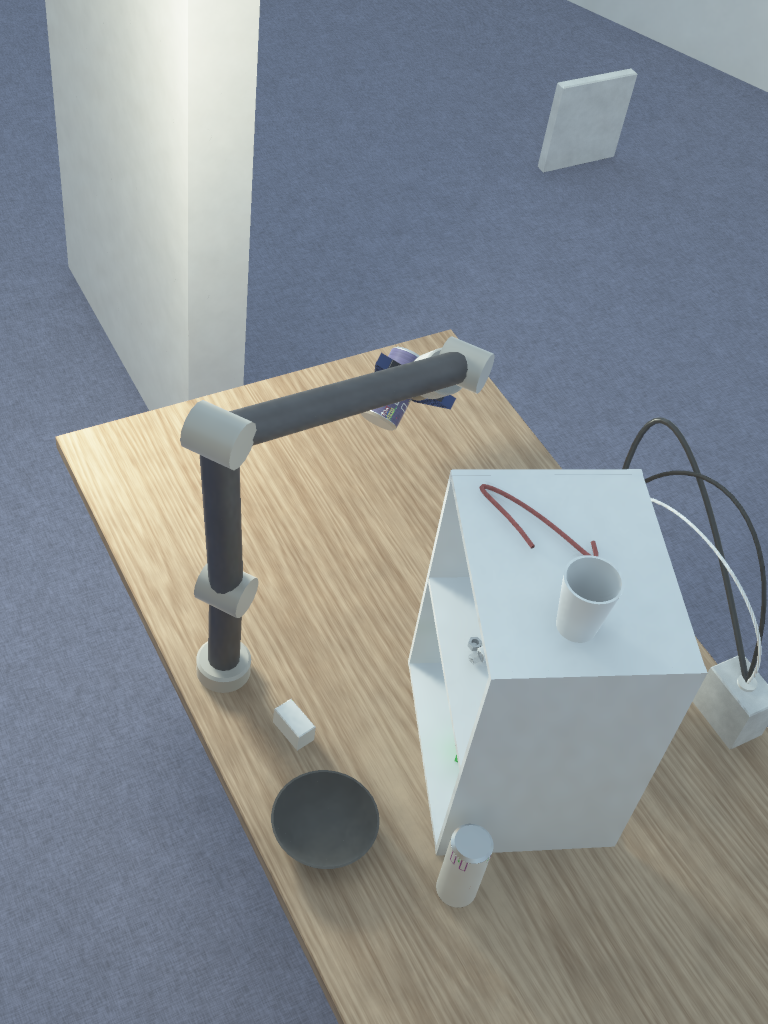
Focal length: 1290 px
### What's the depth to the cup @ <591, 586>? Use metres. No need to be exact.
1.4

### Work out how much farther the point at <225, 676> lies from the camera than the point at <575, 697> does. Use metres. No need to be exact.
0.4

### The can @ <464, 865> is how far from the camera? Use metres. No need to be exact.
1.6

